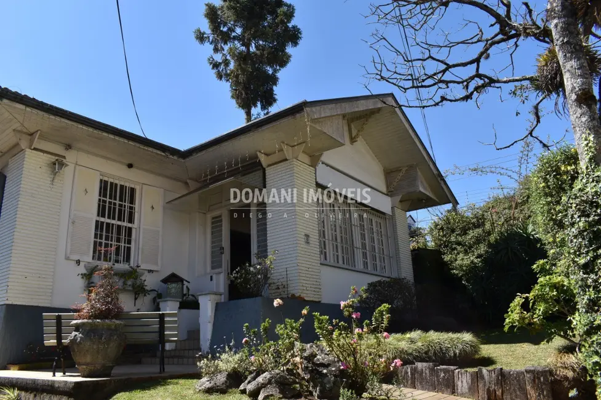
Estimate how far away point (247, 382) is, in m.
5.13
